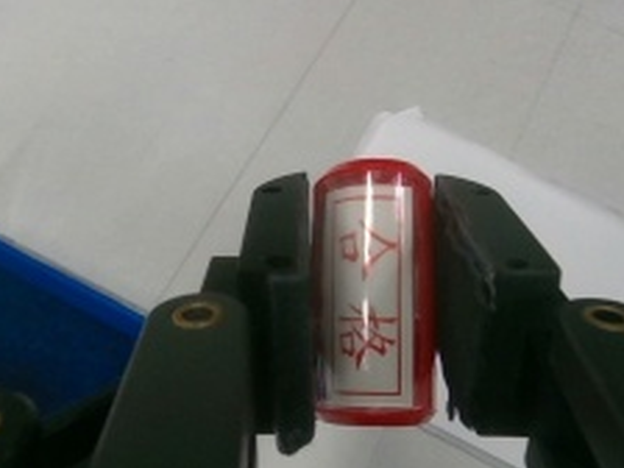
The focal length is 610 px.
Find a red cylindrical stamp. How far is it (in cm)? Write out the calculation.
Pixel: (371, 193)
Endpoints: (373, 160), (373, 424)
Size in pixels = 424 − 160 = 264 px
Physical size ≈ 4.6 cm
Depth = focal length × physical size ÷ size in pixels = 610 × 4.6 ÷ 264 = 10.6 cm
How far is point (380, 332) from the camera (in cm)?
10.3
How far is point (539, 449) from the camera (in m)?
0.085
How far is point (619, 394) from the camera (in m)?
0.066
